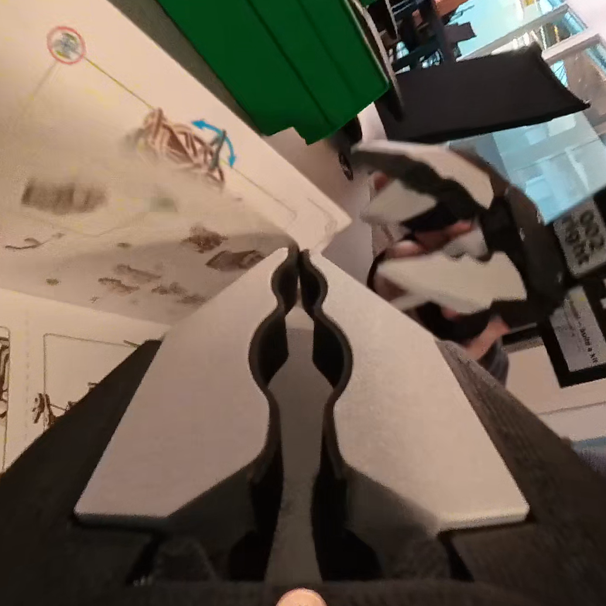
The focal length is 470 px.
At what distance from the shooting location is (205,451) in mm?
73

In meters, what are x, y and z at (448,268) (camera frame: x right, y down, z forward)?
(0.065, -0.015, 0.208)

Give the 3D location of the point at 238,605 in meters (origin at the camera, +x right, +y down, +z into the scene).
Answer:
(-0.007, 0.033, 0.052)

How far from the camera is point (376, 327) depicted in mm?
100

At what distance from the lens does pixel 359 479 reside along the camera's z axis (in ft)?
0.229

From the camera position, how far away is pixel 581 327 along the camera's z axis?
35.11 inches

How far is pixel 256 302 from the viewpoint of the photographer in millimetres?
107

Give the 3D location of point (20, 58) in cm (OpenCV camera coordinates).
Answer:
(-6.8, -5.9, 11.3)

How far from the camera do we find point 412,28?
455.5 cm

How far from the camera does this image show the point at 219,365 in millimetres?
90

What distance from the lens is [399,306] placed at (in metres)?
0.253

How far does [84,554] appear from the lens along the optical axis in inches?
2.37

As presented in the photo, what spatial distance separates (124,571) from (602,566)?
59 mm
